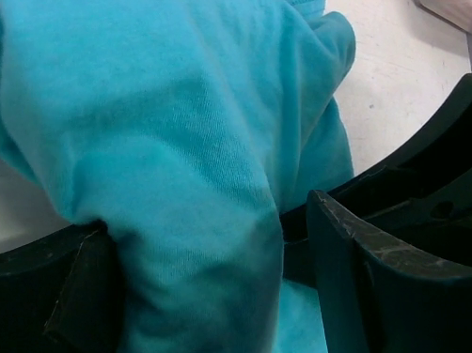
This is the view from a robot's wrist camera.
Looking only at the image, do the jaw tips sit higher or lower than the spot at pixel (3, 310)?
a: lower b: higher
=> b
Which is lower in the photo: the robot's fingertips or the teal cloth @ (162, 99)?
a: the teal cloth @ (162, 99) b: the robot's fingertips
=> b
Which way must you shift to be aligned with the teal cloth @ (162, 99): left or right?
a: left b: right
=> a
